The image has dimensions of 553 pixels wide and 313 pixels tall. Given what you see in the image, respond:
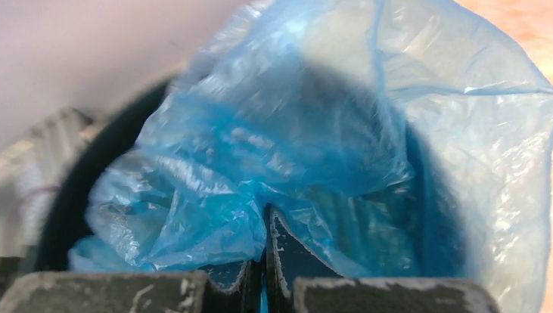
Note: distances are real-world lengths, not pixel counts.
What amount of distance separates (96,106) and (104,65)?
94 mm

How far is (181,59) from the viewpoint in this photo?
597mm

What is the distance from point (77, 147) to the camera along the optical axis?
529 mm

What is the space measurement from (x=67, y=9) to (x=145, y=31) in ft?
0.36

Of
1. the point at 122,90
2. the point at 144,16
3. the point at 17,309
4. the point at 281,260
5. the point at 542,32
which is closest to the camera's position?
the point at 17,309

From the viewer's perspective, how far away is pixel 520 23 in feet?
1.39

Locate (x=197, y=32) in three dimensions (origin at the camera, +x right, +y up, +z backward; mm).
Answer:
(-137, 214, -565)

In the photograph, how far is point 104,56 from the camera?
0.52 m

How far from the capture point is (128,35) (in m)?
0.51

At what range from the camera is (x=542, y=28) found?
0.41m

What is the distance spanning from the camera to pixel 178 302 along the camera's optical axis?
3.1cm

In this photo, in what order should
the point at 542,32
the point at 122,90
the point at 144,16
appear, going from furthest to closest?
the point at 122,90 → the point at 144,16 → the point at 542,32

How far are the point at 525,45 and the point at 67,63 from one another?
0.64 m

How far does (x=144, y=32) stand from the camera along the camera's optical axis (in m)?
0.52

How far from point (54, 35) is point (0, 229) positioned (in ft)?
1.06

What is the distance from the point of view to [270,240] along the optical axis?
0.330ft

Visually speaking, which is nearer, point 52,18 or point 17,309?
point 17,309

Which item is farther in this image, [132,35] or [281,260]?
[132,35]

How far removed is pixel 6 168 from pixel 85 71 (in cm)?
22.5

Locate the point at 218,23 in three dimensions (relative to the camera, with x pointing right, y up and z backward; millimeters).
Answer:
(-102, 231, -573)

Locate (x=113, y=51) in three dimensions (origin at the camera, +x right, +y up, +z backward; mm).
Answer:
(-259, 168, -519)

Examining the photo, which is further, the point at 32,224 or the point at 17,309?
the point at 32,224

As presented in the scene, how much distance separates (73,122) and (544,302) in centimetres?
68.6
